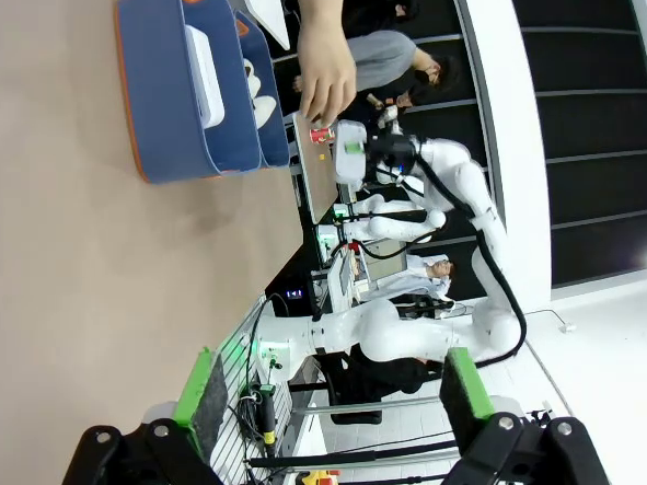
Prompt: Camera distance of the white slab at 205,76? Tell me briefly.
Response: Approximately 44.0 cm.

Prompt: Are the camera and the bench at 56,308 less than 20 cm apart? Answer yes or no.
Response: no

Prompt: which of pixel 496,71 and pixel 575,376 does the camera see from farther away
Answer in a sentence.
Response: The farther one is pixel 496,71.

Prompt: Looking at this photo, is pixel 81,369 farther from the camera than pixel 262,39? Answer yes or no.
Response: no

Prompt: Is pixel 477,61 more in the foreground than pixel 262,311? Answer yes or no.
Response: no

